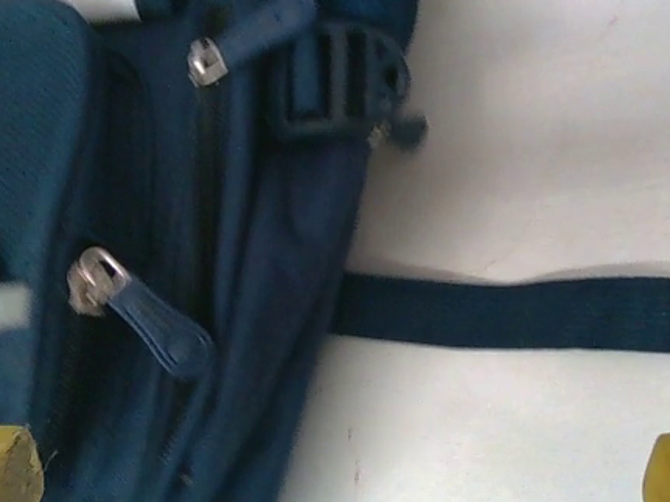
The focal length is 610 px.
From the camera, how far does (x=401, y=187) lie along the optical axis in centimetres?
23.9

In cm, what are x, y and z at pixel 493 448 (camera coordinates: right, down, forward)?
(5.4, 6.7, 20.9)

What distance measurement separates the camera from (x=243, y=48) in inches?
6.74

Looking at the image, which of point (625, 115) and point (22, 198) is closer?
point (22, 198)

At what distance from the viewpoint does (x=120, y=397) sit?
0.17 meters

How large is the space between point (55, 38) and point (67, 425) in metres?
0.10

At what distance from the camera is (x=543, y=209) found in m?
0.22

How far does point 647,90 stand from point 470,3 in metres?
0.08

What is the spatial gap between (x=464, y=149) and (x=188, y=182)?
109mm

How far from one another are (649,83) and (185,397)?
185mm

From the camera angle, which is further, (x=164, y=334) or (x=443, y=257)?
(x=443, y=257)

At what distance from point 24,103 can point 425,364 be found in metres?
0.15

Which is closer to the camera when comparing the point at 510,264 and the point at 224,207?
the point at 224,207

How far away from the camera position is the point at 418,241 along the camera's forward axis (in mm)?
232

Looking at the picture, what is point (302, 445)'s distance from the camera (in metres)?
0.24

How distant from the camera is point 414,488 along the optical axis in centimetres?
21.8

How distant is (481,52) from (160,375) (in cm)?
16.8

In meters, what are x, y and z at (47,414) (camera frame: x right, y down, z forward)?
(-0.075, 0.043, 0.158)

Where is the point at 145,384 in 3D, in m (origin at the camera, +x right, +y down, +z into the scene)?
(-0.052, 0.036, 0.166)

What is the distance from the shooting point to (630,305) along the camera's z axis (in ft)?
0.65

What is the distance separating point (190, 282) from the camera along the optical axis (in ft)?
0.56
